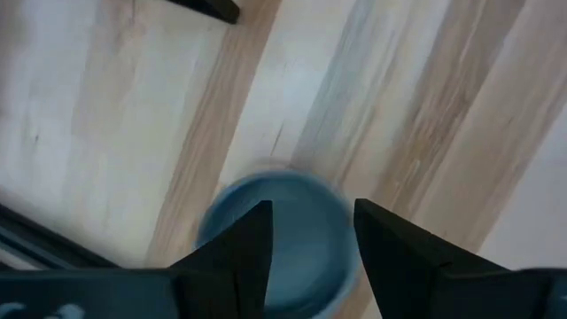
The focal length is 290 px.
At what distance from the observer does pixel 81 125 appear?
22.7 centimetres

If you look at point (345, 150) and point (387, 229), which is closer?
point (387, 229)

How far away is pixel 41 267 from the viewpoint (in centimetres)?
23.2

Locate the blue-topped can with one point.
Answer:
(279, 239)

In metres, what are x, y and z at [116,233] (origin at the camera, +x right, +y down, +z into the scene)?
(-0.139, 0.058, 0.232)

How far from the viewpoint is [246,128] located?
0.656 feet

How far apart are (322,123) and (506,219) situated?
127mm

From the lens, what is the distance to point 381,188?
186 millimetres

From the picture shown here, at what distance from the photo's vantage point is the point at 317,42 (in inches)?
7.22

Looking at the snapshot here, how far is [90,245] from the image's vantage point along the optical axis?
0.783 feet

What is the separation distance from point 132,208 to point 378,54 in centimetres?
21.3

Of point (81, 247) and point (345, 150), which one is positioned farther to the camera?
point (81, 247)

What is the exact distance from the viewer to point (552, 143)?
0.539 feet

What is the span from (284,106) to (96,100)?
0.493 feet

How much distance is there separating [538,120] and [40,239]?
36.7 centimetres

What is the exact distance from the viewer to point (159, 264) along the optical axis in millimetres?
227

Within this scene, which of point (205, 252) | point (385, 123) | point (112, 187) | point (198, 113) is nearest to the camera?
point (205, 252)

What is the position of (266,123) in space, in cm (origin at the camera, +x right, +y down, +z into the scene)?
(-1.4, -2.7, 19.7)
